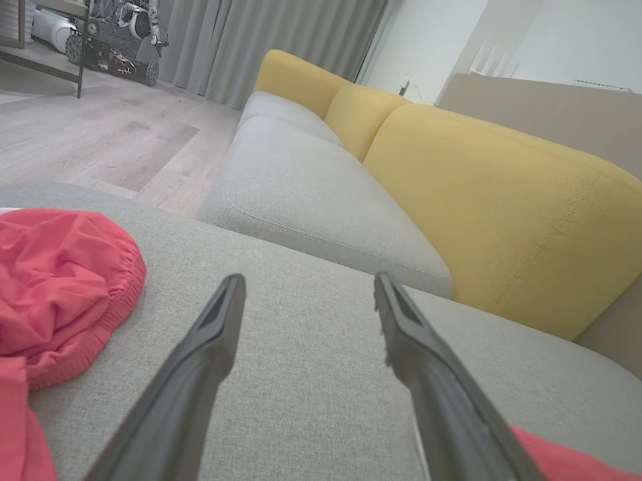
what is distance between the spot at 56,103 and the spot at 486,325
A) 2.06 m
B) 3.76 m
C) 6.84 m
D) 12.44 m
A)
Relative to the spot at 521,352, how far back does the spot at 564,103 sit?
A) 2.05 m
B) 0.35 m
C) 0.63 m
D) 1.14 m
C)
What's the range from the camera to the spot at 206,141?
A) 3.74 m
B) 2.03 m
B)
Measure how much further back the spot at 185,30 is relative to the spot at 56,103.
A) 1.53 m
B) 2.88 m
A)
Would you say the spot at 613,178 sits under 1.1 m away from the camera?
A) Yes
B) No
A)
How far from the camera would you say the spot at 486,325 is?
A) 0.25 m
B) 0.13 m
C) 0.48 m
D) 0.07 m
C)
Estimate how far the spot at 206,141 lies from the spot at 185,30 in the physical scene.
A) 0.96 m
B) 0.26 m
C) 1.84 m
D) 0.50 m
C)
